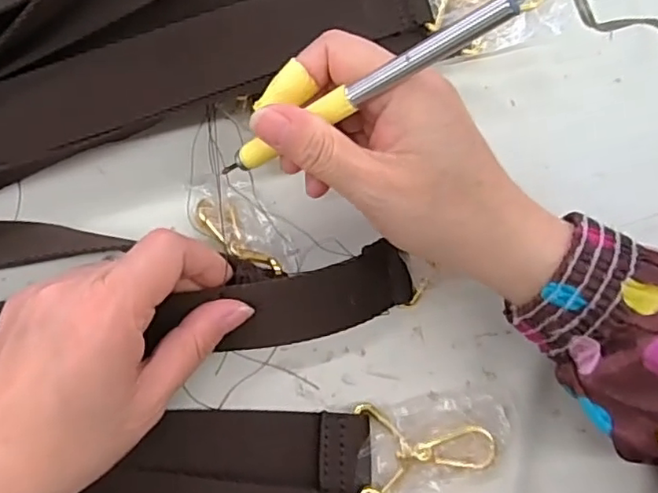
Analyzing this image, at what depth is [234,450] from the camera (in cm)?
27.2

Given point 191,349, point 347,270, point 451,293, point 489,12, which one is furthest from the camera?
point 451,293

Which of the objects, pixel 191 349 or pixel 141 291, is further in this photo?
pixel 191 349

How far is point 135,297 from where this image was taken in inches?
8.31

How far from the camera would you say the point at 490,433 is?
0.901ft

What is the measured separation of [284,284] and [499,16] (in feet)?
0.439

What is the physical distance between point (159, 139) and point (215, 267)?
95mm

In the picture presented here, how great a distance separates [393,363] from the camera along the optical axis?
28.8 cm

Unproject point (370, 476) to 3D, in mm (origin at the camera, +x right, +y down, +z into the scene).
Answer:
(17, 100, 269)

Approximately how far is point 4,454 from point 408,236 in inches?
6.48

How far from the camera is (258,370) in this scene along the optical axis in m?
0.281

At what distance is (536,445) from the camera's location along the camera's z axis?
0.937 feet

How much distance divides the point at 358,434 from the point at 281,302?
6.9 centimetres

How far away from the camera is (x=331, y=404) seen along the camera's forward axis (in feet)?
0.922

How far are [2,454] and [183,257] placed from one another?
0.091 m

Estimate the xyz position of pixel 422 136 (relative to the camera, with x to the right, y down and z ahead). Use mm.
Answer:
(34, -41, 219)

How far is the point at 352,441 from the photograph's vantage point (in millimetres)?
270

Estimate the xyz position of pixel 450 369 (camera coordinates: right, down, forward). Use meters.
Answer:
(0.056, 0.058, 0.292)

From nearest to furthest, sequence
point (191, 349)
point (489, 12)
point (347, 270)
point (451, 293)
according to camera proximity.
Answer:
1. point (489, 12)
2. point (191, 349)
3. point (347, 270)
4. point (451, 293)

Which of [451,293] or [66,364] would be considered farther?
[451,293]

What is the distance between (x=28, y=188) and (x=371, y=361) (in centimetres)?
19.0

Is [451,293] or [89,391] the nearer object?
[89,391]

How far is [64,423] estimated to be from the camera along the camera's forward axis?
8.01 inches
